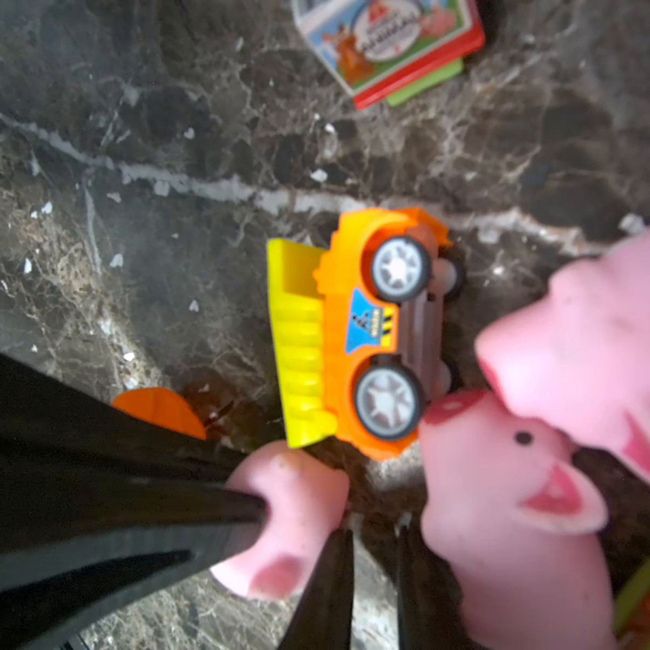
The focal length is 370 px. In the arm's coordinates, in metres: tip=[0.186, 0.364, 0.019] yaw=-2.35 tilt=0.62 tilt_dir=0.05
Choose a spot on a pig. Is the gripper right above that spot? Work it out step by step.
Pig: pixel (295, 507)
Where the gripper would land: (383, 528)
Error right in the image ≈ -0.013 m
Error up in the image ≈ 0.013 m
Image right, in the arm's axes = (cos(yaw), sin(yaw)) = (cos(-2.35), sin(-2.35)) = (-0.703, -0.711)
Image up, in the arm's axes = (-sin(yaw), cos(yaw)) = (0.711, -0.703)
Move = error right * image right + error up * image up = -0.013 * (-0.703, -0.711) + 0.013 * (0.711, -0.703) = (0.018, 0.000) m
Target = tip + move = (0.186, 0.364) + (0.018, 0.000) = (0.204, 0.364) m
Distance to move = sqrt(0.018^2 + 0.000^2) = 0.018 m
Lined up (within 0.02 m)? 0.018 < 0.02, so yes
